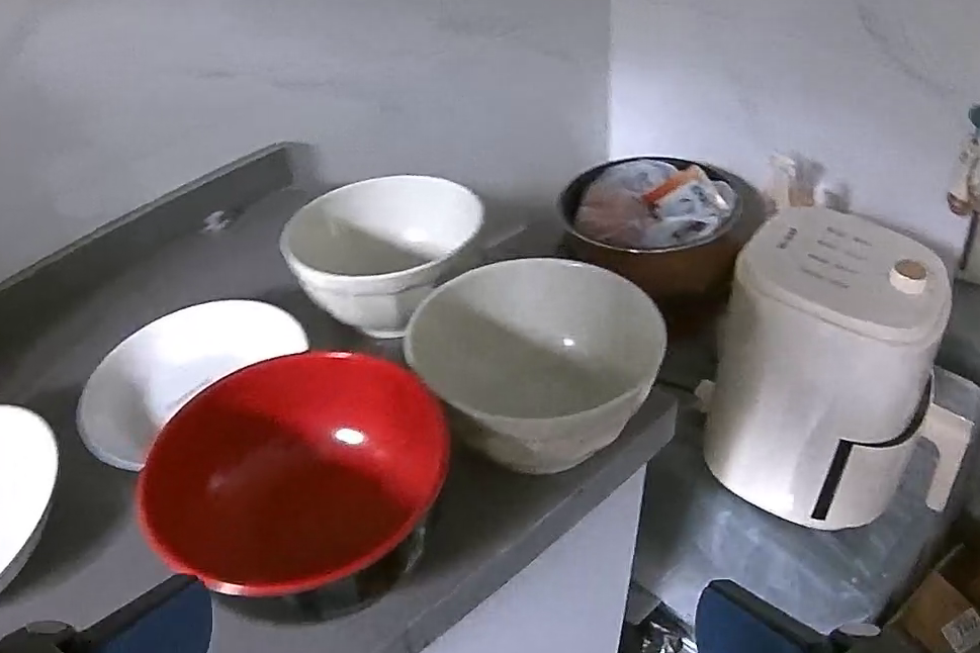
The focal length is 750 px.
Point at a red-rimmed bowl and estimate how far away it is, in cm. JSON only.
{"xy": [297, 470], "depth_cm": 44.1}
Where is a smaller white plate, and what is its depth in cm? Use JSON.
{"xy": [168, 361], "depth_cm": 55.5}
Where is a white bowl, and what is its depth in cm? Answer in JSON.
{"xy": [539, 357], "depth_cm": 50.7}
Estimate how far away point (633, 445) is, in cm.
46.9
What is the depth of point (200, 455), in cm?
41.5
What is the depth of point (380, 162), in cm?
86.0
